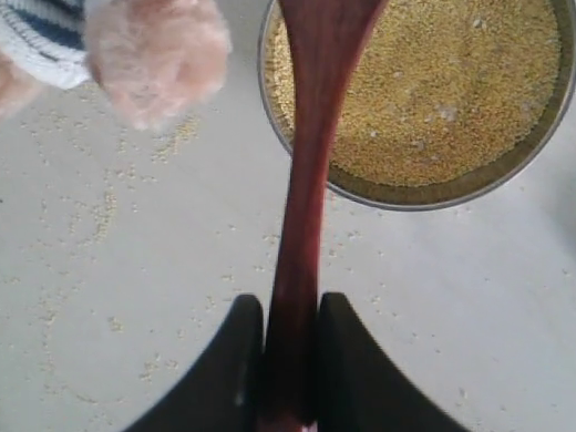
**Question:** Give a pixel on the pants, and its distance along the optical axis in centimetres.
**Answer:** Not in this picture

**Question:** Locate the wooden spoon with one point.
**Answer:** (310, 168)

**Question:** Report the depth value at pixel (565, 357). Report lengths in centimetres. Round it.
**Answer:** 30 centimetres

